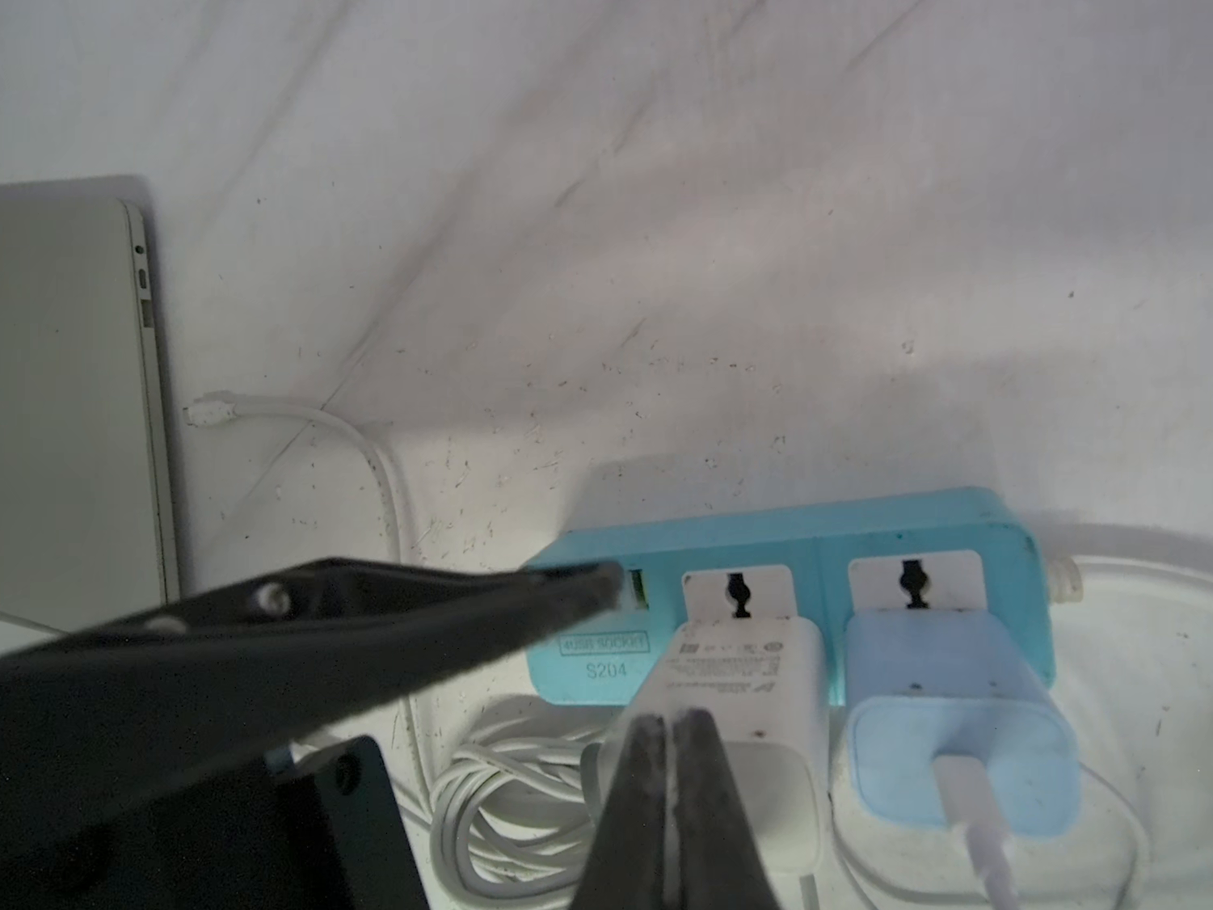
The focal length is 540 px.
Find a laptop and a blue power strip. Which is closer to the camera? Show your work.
Laptop: pixel (38, 518), depth ~ 29.5 cm
Blue power strip: pixel (592, 666), depth ~ 17.4 cm
Compare the depths: 17.4 < 29.5
Answer: blue power strip
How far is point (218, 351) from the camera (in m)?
0.256
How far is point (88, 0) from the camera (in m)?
0.255
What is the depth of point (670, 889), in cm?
6.4
